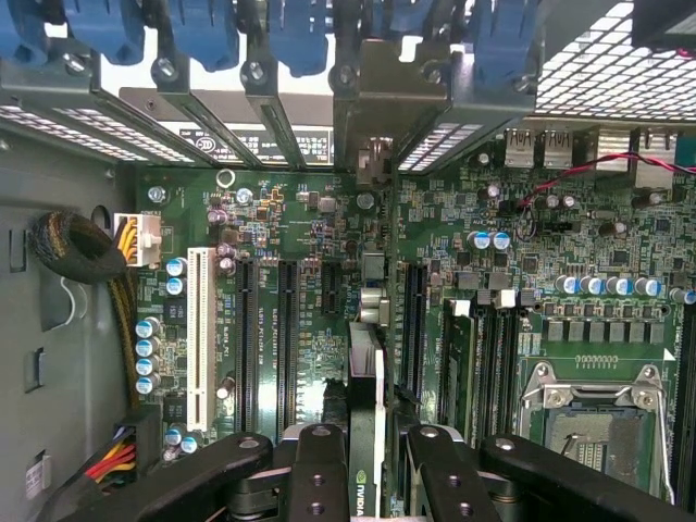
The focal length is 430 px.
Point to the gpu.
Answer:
(368, 359)

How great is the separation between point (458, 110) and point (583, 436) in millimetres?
194

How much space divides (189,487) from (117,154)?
14.5 centimetres

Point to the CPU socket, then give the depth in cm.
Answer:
(593, 419), 21.7 cm

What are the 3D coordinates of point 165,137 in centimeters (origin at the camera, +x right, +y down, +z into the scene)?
(-6.2, -4.4, 14.7)

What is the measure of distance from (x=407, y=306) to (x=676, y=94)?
0.131 m

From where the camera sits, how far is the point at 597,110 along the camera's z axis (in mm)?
165

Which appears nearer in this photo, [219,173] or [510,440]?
[510,440]

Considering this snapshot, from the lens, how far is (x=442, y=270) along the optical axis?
0.693 feet

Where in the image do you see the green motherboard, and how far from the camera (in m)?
(314, 233), 0.209 m

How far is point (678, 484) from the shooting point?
22.0 cm

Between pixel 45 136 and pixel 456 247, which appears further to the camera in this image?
pixel 456 247

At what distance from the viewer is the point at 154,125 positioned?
13.0 centimetres

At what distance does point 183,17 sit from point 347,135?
0.214 feet

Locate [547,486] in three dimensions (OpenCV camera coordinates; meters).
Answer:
(0.043, 0.047, 0.090)

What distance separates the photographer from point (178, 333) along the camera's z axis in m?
0.209

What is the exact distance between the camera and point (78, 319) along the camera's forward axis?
17.5cm

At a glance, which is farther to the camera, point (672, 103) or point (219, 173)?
point (219, 173)

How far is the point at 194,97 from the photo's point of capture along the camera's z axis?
0.103 m

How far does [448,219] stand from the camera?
21.0 centimetres
